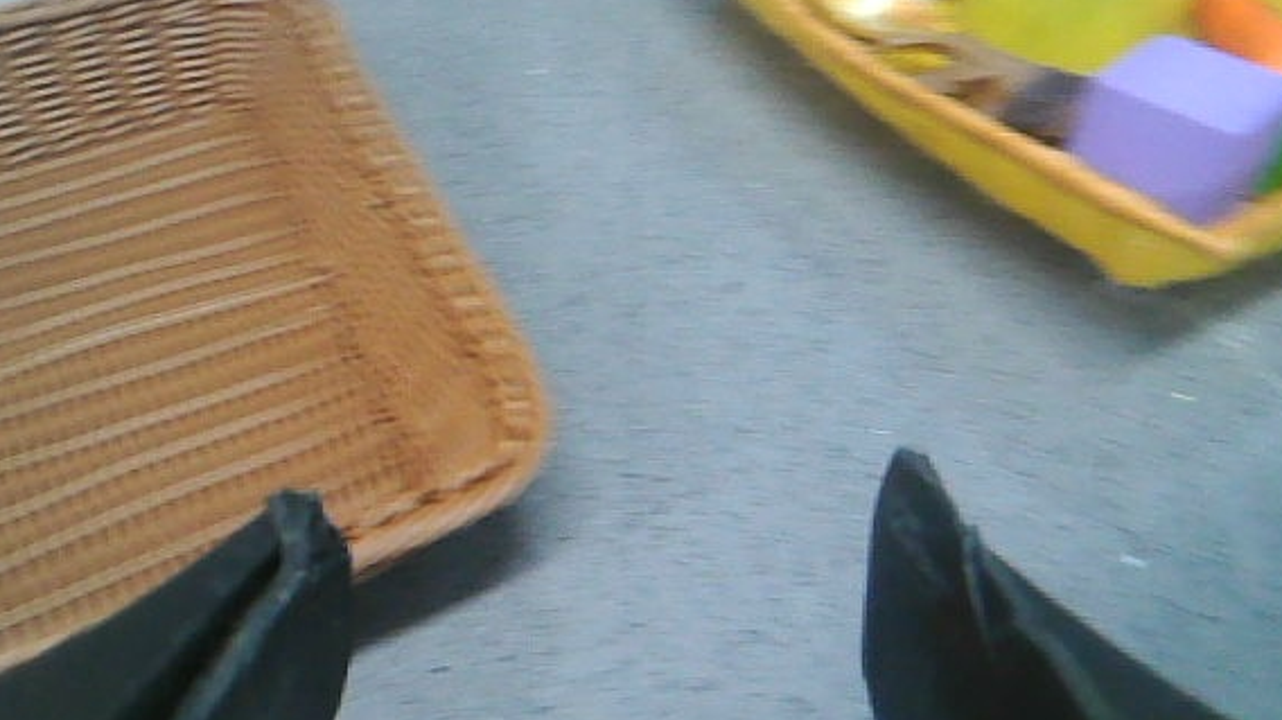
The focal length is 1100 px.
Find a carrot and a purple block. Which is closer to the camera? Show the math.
Carrot: at (1233, 19), depth ≈ 54.7 cm
Purple block: at (1183, 120), depth ≈ 41.2 cm
Compare the depths: 41.2 < 54.7
Closer to the camera: purple block
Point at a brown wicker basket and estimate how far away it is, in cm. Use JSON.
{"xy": [195, 290], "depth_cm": 44.0}
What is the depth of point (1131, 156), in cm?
43.3
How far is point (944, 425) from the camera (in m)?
0.407
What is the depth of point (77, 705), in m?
0.072
